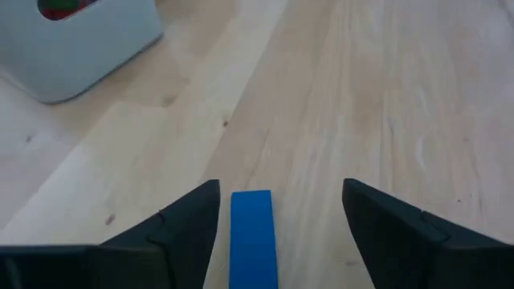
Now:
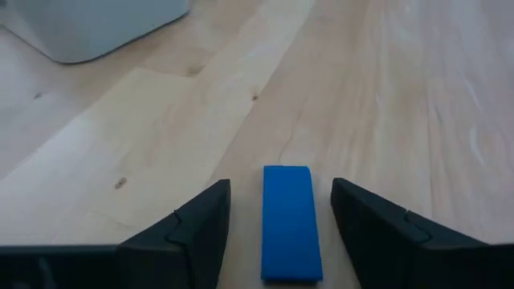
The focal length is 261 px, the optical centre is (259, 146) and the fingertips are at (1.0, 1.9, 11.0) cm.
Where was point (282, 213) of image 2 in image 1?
[248, 237]
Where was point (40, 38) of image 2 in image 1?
[23, 82]
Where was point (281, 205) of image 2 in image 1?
[245, 232]
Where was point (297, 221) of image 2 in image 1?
[260, 245]
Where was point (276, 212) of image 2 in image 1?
[243, 237]
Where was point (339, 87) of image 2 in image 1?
[302, 105]
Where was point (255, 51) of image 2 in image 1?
[226, 73]
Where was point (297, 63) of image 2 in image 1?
[264, 83]
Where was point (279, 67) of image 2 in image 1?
[247, 89]
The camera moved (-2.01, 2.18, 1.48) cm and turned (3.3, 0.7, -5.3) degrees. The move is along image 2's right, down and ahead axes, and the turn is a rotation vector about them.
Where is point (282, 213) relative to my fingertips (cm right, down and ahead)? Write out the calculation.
Match in image 1: (248, 237)
Lens distortion: small
Without the rotation = (248, 237) rotated by (-3.3, -0.7, 5.3) degrees = (235, 253)
Disparity in x = 235 - 282 = -47 px
Pixels from centre = 235 - 259 = -24 px
Depth = (focal length * move right - pixels from centre * move ahead) / disparity = (261 * (-2.01) - (-24) * 1.48) / (-47) = (-524.61 - (-35.52)) / (-47) = -489.09 / (-47) = 10.4 cm
Right of the camera = (x - centre x) * depth / focal length = (282 - 259) * 10.4 / 261 = 0.9 cm
Down from the camera = (y - centre y) * depth / focal length = (213 - 146) * 10.4 / 261 = 2.7 cm
From the fingertips = (right, down, depth) - fingertips = (0.9, 2.7, 10.4) - (1.0, 1.9, 11.0) = (-0.1, 0.8, -0.6) cm
Between the fingers? yes
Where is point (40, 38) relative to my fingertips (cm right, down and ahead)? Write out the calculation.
Match in image 1: (23, 82)
Lens distortion: small
Without the rotation = (23, 82) rotated by (-3.3, -0.7, 5.3) degrees = (27, 76)
Disparity in y = 76 - 38 = 38 px
Pixels from centre = 76 - 146 = -70 px
Depth = (focal length * move down - pixels from centre * move ahead) / disparity = (261 * 2.18 - (-70) * 1.48) / 38 = (568.98 - (-103.6)) / 38 = 672.58 / 38 = 17.7 cm
Right of the camera: about -15.0 cm
Down from the camera: about -7.4 cm
From the fingertips = (right, down, depth) - fingertips = (-15.0, -7.4, 17.7) - (1.0, 1.9, 11.0) = (-16.0, -9.3, 6.7) cm
Between the fingers? no
